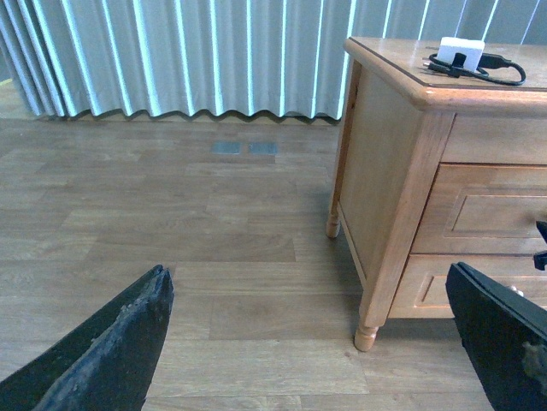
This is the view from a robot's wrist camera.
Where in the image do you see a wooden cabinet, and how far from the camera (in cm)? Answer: 389,163, 50 cm
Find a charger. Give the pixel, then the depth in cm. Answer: 461,53, 39 cm
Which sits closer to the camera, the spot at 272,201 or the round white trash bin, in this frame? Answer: No round white trash bin in view.
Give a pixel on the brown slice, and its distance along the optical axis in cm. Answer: Can't see any brown slice.
